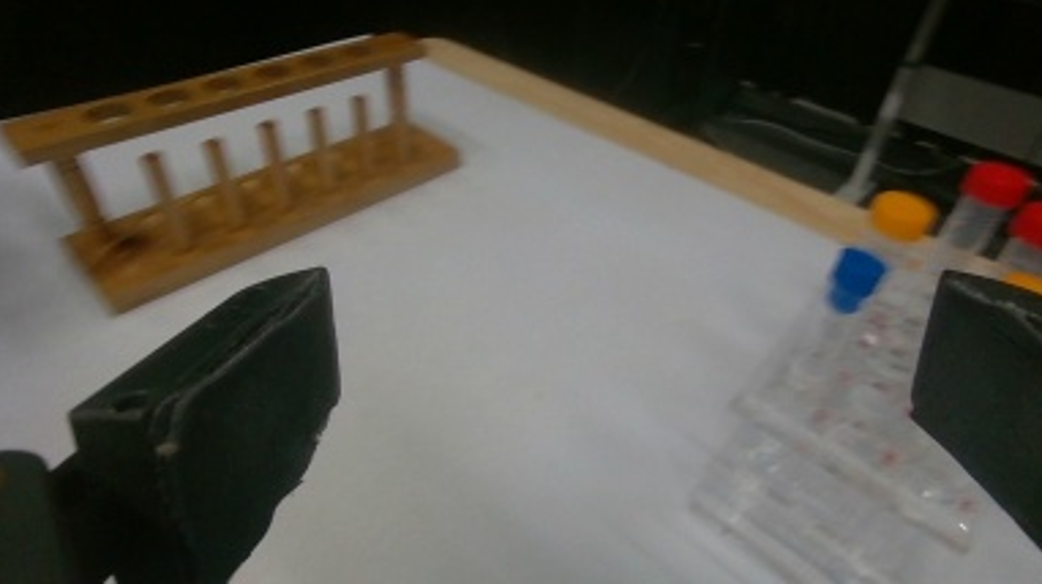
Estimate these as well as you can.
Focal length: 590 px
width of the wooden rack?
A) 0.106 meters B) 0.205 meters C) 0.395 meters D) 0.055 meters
A

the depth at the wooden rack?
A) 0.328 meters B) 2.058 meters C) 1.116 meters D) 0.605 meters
A

